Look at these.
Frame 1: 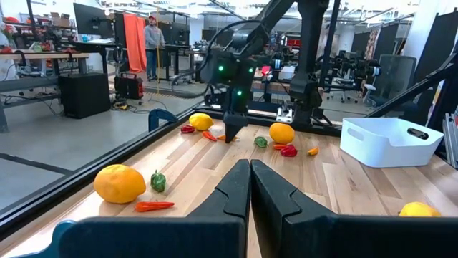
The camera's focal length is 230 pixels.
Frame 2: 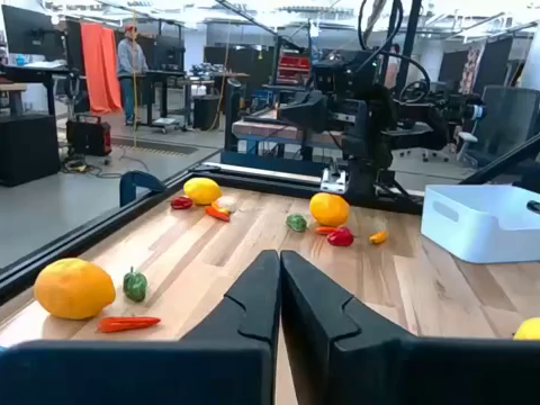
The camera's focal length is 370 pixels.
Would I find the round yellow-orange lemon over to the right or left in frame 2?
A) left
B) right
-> A
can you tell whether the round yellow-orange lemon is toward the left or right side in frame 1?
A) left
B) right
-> A
